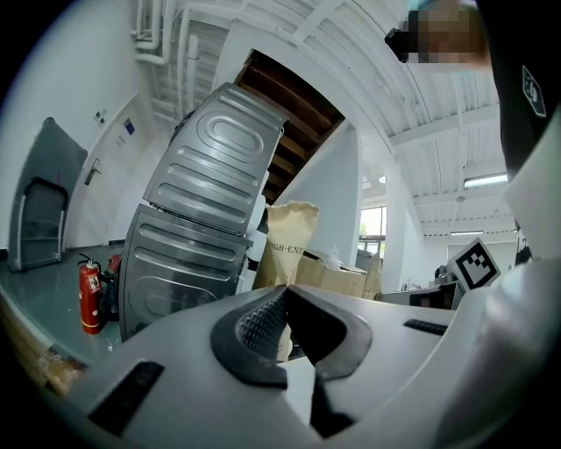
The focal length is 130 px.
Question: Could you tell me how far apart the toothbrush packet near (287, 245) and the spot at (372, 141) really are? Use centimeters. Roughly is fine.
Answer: approximately 196 cm

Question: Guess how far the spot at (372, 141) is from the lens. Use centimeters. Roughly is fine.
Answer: approximately 132 cm

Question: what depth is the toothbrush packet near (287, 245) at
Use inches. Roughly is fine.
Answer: approximately 4 in

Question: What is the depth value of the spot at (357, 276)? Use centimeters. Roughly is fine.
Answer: approximately 54 cm

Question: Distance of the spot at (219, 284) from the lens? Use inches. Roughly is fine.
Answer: approximately 20 in

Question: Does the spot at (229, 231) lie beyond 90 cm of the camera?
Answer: no

